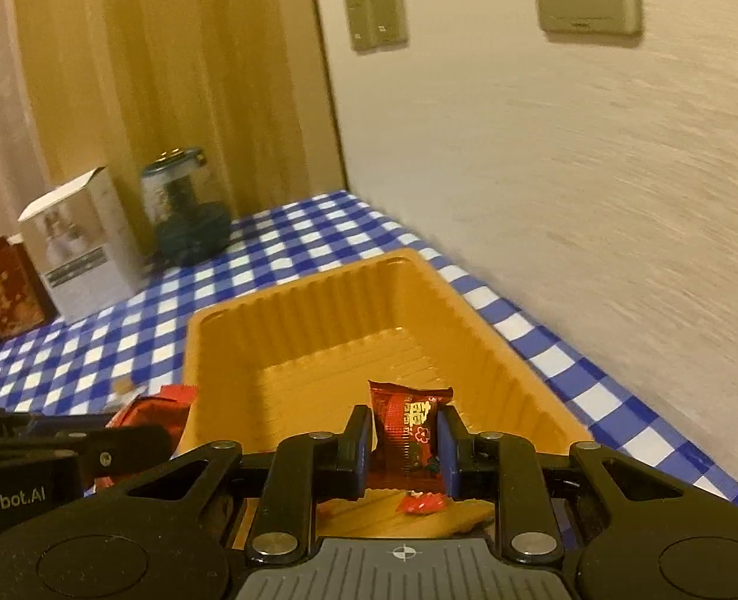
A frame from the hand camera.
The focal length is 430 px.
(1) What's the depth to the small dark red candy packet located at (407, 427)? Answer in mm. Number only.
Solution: 139
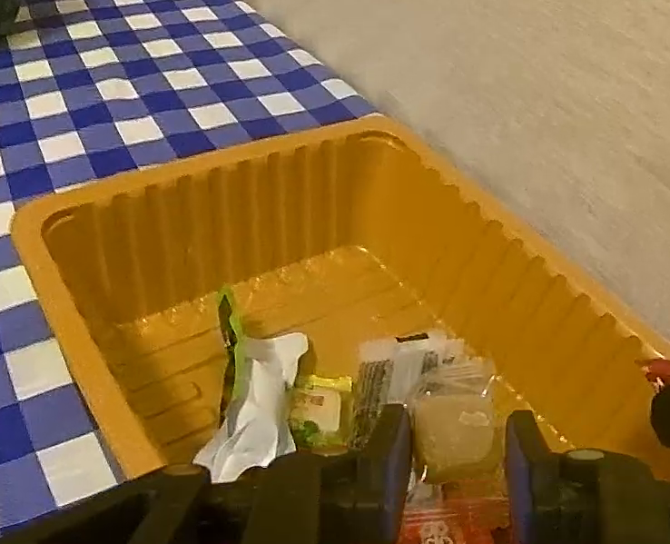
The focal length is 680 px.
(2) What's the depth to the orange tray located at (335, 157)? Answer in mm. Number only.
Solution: 355
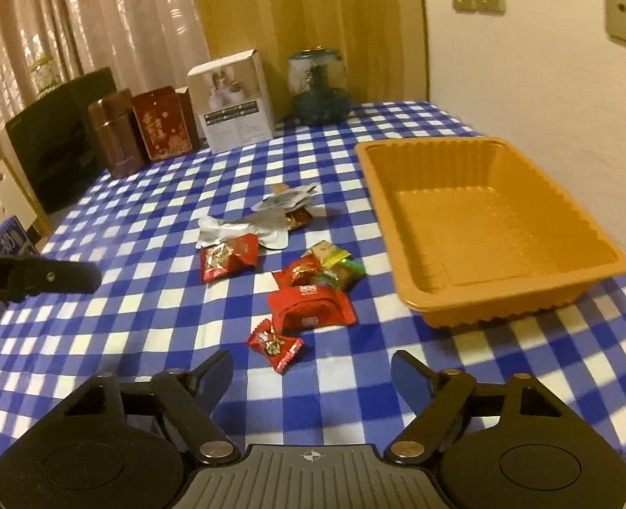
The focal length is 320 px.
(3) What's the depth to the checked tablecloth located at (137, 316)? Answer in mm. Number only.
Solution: 314
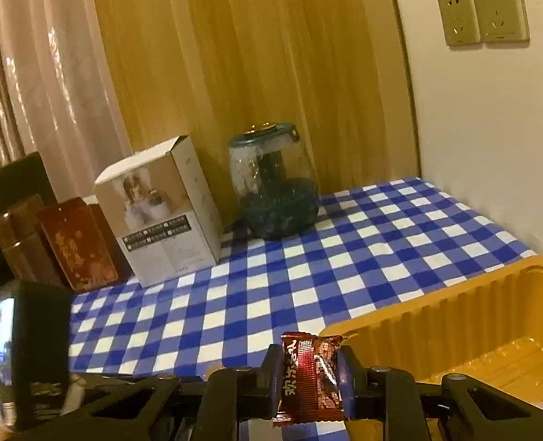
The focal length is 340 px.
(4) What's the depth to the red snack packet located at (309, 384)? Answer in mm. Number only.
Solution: 121
